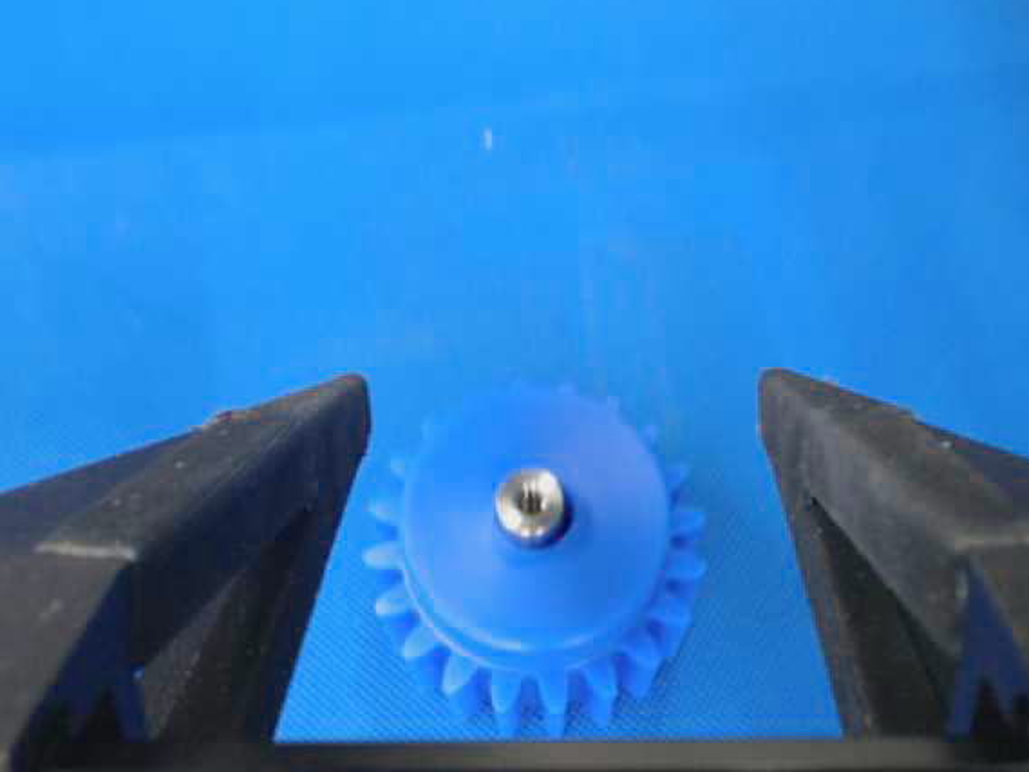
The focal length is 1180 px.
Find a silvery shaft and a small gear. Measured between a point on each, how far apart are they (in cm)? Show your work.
Silvery shaft: at (528, 507), depth ≈ 20.4 cm
Small gear: at (536, 584), depth ≈ 20.2 cm
Difference in the image plane ≈ 1.3 cm
Depth difference = 20.4 − 20.2 = 0.2 cm
Distance = √(difference in the image plane² + depth difference²) = √(1.3² + 0.2²) = 1.3 cm
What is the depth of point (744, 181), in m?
0.292
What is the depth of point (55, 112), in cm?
30.3
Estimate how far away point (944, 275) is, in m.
0.280
